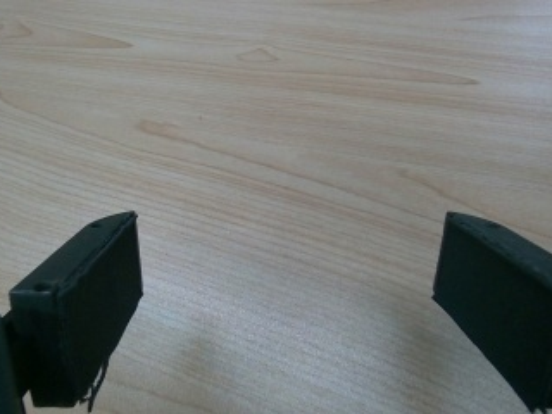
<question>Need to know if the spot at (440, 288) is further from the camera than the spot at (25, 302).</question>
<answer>Yep</answer>
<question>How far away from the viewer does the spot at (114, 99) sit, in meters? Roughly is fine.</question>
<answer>0.18</answer>
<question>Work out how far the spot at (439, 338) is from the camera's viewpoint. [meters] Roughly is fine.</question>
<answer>0.11</answer>
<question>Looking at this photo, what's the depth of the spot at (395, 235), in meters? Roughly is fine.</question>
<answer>0.13</answer>
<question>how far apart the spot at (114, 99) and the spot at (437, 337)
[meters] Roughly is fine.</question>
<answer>0.17</answer>
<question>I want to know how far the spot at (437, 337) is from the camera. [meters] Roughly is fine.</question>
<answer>0.11</answer>
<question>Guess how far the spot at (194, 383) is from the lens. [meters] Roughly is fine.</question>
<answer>0.11</answer>
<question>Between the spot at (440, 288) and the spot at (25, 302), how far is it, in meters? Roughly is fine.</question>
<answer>0.10</answer>
